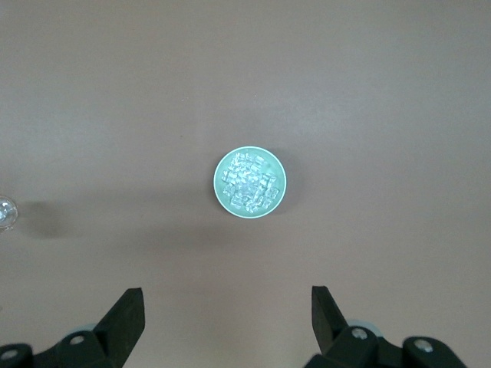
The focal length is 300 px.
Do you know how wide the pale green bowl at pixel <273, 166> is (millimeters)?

Just about 137 mm.

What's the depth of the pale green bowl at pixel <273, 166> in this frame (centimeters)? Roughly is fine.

Estimated at 58 cm.

